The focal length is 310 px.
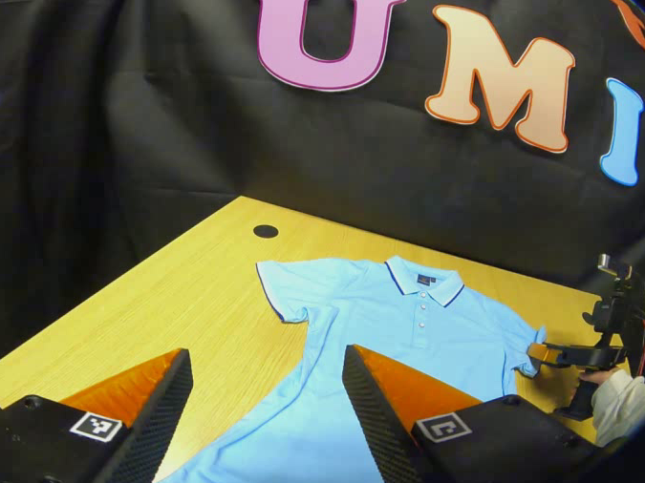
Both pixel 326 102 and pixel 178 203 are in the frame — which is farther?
pixel 178 203

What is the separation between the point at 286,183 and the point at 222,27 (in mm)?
453

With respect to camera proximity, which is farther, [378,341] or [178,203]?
[178,203]

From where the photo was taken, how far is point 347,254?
608 mm

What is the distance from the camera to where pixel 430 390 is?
0.107 meters

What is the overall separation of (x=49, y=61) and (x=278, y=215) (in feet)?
2.401

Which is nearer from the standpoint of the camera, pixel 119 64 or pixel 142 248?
pixel 119 64

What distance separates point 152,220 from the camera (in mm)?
760

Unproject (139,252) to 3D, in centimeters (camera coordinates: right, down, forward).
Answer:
(-55.8, 4.5, 82.1)

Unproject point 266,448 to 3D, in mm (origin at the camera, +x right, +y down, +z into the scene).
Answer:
(-46, 242, 243)

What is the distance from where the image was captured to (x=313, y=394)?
12.49 inches

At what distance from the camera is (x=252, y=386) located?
1.035ft

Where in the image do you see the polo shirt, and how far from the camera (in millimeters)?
(324, 418), 287 millimeters

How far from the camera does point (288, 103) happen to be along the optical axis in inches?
23.12

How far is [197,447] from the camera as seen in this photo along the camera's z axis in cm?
23.0

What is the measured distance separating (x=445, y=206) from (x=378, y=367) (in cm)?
57.0

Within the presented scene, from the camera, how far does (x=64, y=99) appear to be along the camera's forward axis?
1.509 ft

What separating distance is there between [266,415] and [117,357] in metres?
0.198
